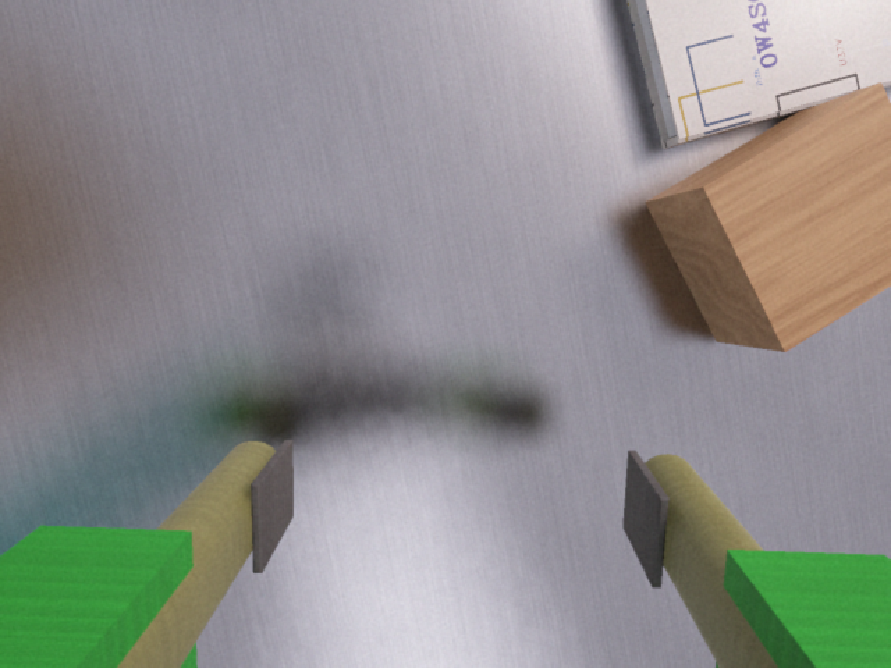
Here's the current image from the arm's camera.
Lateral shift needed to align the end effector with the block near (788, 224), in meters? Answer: Maybe 0.079 m right.
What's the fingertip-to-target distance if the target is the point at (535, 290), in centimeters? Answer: Around 6.4 cm to the point at (535, 290).
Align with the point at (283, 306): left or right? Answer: That's left.
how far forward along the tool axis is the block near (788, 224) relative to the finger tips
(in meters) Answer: 0.028 m or so.
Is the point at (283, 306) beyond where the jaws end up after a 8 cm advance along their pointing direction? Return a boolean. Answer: False
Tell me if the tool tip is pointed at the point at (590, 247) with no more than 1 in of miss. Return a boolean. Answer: False
